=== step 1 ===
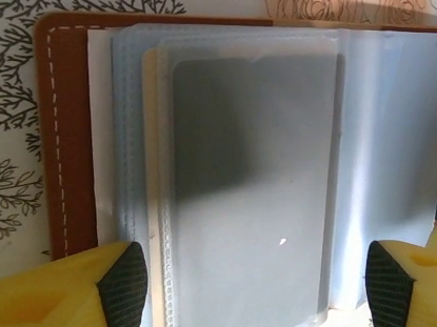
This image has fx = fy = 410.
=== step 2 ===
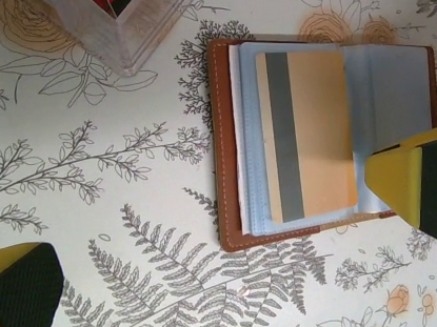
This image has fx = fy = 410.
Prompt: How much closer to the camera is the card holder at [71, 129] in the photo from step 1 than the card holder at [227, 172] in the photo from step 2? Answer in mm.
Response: 110 mm.

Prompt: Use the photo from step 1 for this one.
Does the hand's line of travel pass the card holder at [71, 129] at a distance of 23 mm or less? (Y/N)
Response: N.

